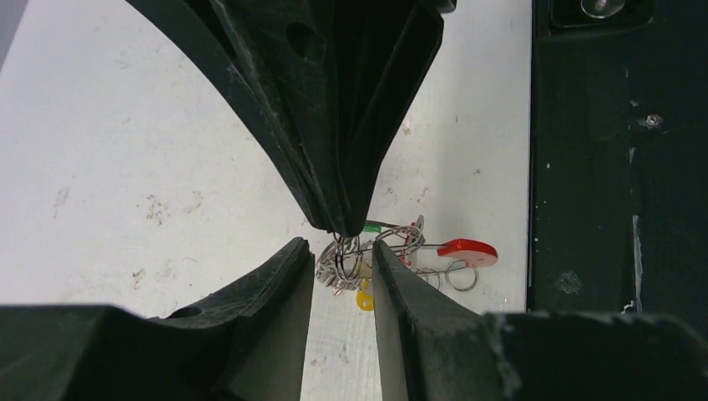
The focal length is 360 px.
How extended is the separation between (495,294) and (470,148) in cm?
11.5

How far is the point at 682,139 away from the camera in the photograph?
24.9 cm

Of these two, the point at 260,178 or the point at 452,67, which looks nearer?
the point at 452,67

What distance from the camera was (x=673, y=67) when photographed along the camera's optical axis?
0.861 feet

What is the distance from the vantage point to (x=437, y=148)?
0.300m

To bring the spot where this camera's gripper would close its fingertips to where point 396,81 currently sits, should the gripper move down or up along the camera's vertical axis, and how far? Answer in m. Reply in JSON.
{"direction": "up", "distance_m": 0.056}

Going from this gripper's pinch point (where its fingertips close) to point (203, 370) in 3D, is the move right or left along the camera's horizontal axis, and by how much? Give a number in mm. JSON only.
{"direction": "left", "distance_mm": 17}

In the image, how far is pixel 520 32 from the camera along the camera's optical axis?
0.305 meters

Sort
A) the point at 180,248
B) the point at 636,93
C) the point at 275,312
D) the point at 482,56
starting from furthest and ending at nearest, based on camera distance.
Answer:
the point at 180,248, the point at 482,56, the point at 636,93, the point at 275,312

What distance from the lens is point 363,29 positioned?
94mm

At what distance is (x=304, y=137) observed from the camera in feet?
0.321

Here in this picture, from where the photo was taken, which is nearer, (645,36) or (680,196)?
(680,196)

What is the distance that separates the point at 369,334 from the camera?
27.7 centimetres

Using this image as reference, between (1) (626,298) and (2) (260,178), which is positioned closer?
(1) (626,298)

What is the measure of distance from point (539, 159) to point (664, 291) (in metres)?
0.116

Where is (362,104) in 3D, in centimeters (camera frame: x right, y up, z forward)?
(0.3, 2.9, 10.4)

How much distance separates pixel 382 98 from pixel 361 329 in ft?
0.697

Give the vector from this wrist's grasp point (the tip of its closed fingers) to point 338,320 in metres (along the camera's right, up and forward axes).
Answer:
(-0.006, -0.074, 0.137)

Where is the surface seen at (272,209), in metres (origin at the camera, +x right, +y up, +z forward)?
(-0.072, -0.004, 0.329)

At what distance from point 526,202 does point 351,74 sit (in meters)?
0.221

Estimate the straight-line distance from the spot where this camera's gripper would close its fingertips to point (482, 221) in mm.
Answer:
163

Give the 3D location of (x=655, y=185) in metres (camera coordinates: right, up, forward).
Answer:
(0.210, 0.013, 0.247)

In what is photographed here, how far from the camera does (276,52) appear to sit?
7.7 centimetres

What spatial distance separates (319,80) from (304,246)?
0.223ft

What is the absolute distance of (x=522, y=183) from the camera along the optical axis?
273 millimetres

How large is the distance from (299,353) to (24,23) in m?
0.700

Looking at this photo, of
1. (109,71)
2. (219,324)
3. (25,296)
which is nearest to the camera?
(219,324)
